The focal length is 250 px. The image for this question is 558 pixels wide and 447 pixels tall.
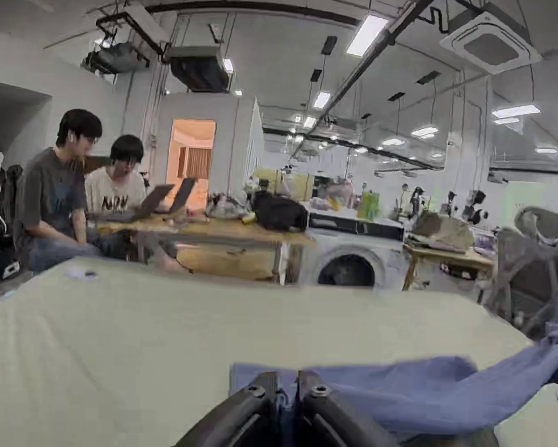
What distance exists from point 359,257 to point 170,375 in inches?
47.03

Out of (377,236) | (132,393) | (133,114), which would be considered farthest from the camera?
(133,114)

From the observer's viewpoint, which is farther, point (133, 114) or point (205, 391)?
point (133, 114)

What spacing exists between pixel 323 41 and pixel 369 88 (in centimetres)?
264.4

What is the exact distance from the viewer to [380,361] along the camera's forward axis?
21.31 inches

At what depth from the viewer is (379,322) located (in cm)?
75.8

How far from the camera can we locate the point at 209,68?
15.009ft

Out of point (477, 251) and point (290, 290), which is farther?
point (477, 251)

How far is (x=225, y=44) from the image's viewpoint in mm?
6134

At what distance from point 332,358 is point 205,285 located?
1.795 ft

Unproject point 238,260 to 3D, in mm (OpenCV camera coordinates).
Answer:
(-258, 232, 1610)

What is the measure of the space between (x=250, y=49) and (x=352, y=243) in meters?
7.38

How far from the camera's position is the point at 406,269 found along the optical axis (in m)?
1.45

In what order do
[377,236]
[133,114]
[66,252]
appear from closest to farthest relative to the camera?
[66,252], [377,236], [133,114]

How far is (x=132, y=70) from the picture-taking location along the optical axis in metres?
4.61

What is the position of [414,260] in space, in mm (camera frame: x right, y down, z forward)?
(840, 209, 1427)

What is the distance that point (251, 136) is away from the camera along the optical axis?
629.2 cm

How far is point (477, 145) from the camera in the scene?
5232 millimetres

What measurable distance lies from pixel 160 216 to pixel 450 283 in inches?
158.25

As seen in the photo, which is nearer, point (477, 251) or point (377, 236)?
point (377, 236)

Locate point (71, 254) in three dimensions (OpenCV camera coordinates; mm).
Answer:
(-982, 107, 940)

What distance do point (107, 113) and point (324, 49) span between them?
5788 millimetres

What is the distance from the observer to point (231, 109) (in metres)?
5.79
